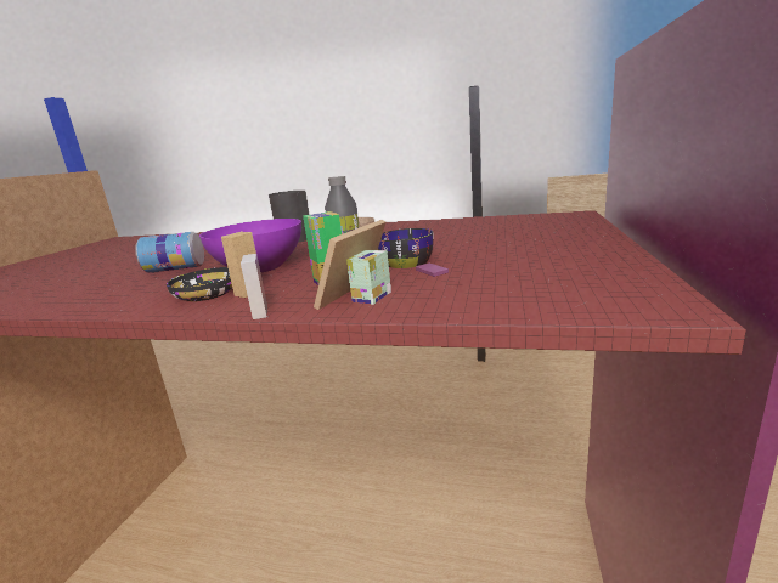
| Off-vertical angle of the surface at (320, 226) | 0 degrees |
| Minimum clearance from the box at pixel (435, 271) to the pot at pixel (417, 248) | 1.3 cm |
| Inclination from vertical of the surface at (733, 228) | 0 degrees |
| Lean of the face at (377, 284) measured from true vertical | 1 degree |
